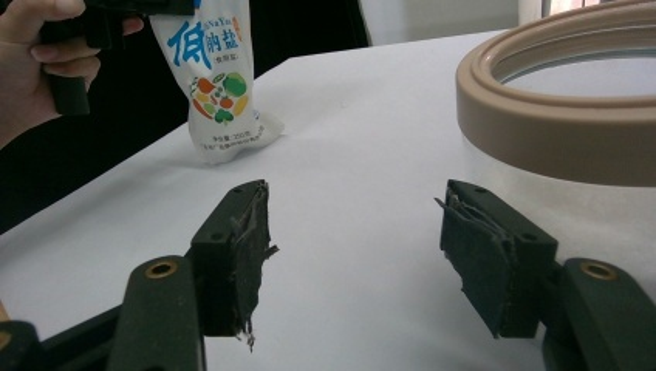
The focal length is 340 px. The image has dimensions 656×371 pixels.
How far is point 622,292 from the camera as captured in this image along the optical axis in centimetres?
5.9

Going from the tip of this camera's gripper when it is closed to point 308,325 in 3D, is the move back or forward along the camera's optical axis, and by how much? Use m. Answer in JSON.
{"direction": "forward", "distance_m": 0.045}

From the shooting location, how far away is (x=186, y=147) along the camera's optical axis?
38.7 centimetres

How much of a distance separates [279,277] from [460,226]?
0.402 ft

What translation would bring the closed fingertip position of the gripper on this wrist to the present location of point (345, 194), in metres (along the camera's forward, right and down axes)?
(0.117, 0.004, 0.000)

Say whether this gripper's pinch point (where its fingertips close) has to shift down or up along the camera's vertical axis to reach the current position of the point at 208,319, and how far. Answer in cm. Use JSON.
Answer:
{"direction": "down", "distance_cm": 2.3}

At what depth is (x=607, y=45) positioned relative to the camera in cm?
11.4

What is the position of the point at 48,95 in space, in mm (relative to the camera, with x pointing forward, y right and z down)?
(287, -240, -78)

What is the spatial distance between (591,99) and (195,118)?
28.4 cm

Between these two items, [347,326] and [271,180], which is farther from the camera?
[271,180]

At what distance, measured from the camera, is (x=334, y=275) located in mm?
176

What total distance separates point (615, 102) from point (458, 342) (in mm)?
101

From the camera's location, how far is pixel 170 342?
51 millimetres

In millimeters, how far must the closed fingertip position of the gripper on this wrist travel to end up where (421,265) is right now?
72

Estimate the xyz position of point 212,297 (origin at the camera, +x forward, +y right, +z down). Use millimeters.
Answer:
(73, -25, 25)

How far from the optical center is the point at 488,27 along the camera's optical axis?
4.845ft

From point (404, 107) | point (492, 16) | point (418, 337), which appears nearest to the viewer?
point (418, 337)

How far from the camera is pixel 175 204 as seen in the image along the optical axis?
28.7 cm

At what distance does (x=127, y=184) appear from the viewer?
35.1 cm

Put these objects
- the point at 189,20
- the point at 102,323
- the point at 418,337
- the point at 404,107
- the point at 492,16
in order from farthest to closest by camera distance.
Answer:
1. the point at 492,16
2. the point at 404,107
3. the point at 189,20
4. the point at 418,337
5. the point at 102,323

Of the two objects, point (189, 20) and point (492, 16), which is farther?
point (492, 16)

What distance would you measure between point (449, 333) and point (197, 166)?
283 millimetres

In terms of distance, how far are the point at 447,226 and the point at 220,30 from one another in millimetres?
239

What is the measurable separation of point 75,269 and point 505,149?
297 millimetres

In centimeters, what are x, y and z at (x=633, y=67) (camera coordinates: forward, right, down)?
(11.6, 10.6, -4.1)

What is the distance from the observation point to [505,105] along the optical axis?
8.1 centimetres

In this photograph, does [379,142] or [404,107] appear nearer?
[379,142]
